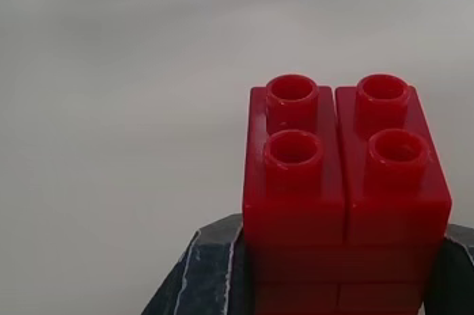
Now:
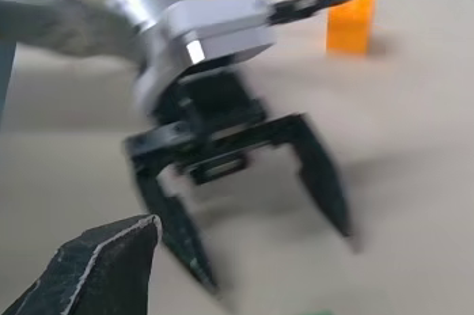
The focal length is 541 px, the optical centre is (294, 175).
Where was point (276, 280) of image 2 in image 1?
[177, 28]
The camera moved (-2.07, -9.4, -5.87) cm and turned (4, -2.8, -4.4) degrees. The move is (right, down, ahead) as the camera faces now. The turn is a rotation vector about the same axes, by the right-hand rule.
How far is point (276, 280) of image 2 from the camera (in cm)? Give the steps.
Match in image 1: (177, 28)
Lens distortion: small
With the camera's turn undone = (177, 28) rotated by (-4, 2.8, 4.4) degrees = (216, 62)
Shift in y = 62 - 280 = -218 px
Pixels from centre = 62 - 175 = -113 px
Depth = (focal length * move down - pixels from centre * move ahead) / shift = (541 * (-9.4) - (-113) * (-5.87)) / (-218) = (-5085.4 - 663.31) / (-218) = -5748.71 / (-218) = 26.4 cm
